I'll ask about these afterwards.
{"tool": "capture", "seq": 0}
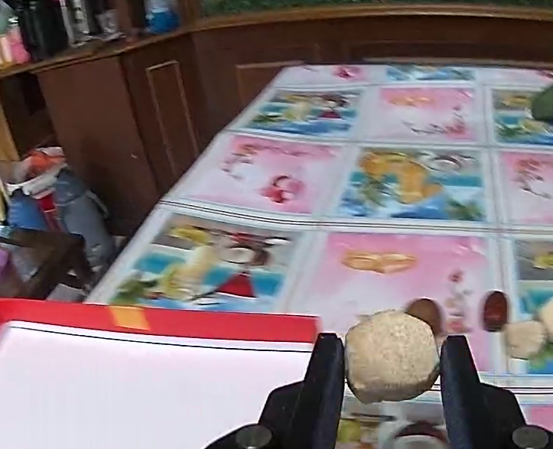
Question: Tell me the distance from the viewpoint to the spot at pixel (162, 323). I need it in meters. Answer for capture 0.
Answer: 0.28 meters

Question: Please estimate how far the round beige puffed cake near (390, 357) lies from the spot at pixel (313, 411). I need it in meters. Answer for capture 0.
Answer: 0.03 meters

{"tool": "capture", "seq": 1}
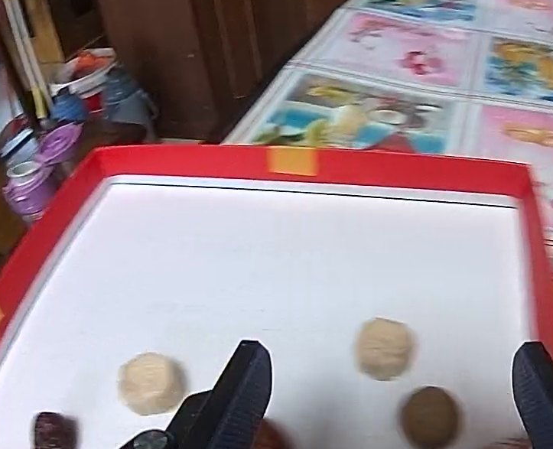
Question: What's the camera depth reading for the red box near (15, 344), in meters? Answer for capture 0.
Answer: 0.31 meters

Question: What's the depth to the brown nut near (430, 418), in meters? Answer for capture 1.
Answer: 0.14 meters

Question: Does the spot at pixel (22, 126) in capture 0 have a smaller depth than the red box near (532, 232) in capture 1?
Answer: No

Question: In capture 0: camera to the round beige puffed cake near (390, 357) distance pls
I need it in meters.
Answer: 0.11 meters

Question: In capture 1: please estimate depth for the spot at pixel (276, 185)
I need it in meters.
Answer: 0.26 meters

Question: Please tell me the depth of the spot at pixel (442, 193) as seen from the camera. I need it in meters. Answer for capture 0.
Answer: 0.39 meters

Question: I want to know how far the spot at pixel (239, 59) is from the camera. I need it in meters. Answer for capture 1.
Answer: 1.53 meters

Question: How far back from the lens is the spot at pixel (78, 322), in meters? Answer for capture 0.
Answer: 0.30 meters

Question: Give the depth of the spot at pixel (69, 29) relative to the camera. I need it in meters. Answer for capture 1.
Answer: 1.80 meters

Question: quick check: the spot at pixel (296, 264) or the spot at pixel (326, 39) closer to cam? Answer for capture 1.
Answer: The spot at pixel (296, 264)

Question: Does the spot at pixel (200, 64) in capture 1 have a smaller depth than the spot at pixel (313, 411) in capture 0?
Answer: No

